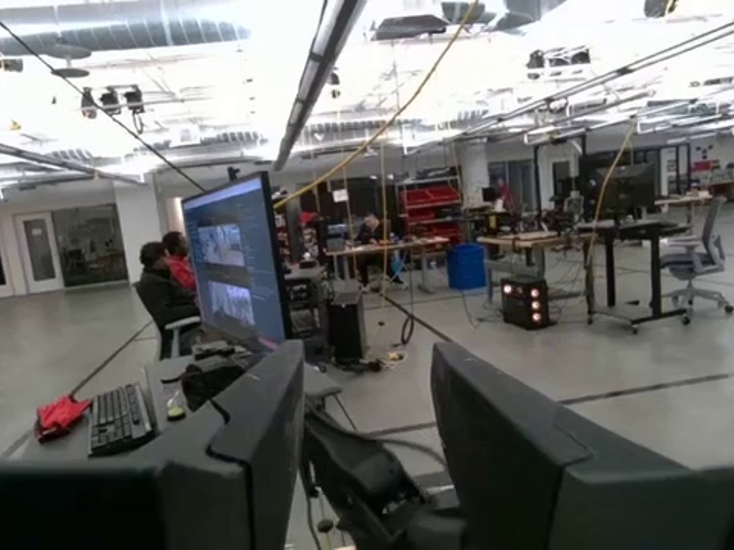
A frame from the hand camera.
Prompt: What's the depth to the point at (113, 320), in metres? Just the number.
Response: 5.615

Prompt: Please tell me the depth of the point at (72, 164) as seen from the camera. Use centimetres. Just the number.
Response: 511.4

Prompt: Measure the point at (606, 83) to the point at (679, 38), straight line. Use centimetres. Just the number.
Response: 71.1

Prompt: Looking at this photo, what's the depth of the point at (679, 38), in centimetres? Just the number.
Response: 506.9

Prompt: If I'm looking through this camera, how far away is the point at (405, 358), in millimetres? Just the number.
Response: 4482

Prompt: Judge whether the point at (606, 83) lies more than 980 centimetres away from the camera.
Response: Nope.

